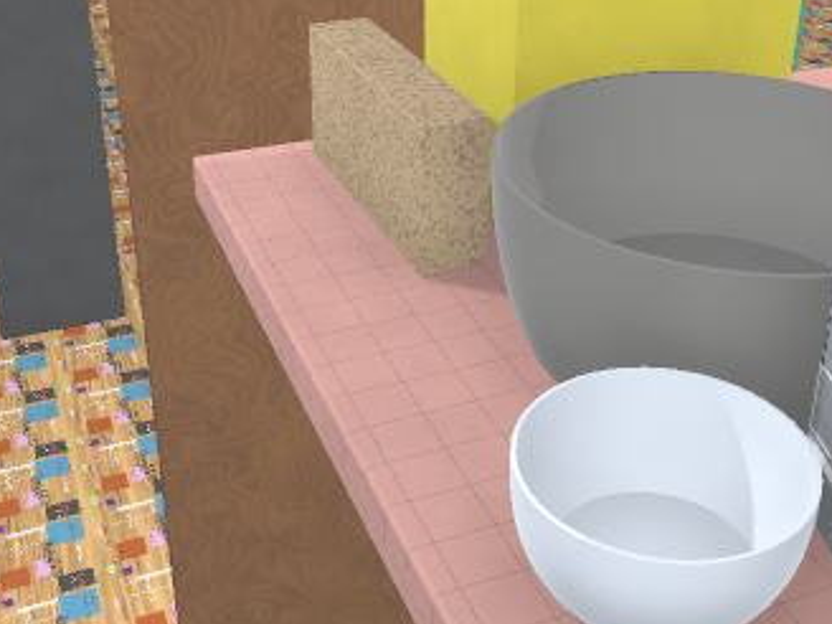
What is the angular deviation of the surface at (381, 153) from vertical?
Roughly 0 deg.
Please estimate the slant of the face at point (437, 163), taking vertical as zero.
Roughly 0 deg.
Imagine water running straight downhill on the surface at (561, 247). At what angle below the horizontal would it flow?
Roughly 88 deg.
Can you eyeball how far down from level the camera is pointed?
Roughly 32 deg.
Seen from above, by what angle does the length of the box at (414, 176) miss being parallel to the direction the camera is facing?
Roughly 23 deg.
